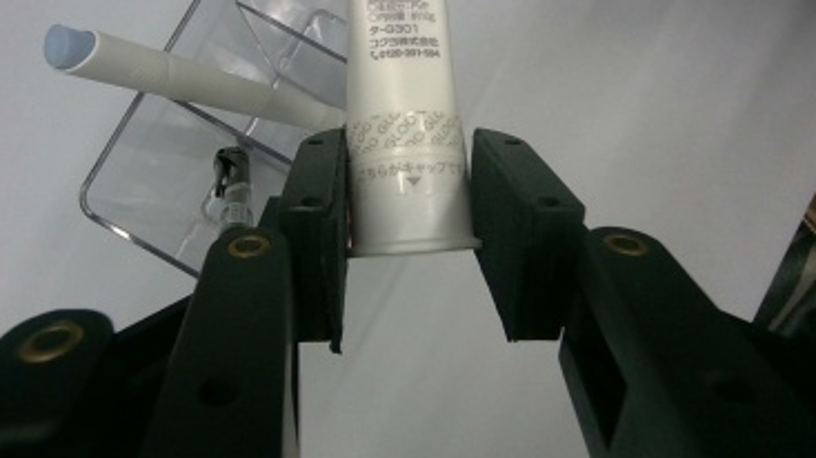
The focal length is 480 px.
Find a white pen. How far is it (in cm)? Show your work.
Position in the image: (167, 76)
Endpoints: (190, 100), (199, 63)
Apparent size = sqrt((199 - 190)^2 + (100 - 63)^2) = 38 px
Real size: about 1.1 cm
Distance = focal length * real size / apparent size = 480 * 1.1 / 38 = 13.9 cm
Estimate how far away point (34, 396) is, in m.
0.052
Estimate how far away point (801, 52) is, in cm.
25.2
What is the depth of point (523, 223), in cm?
7.9
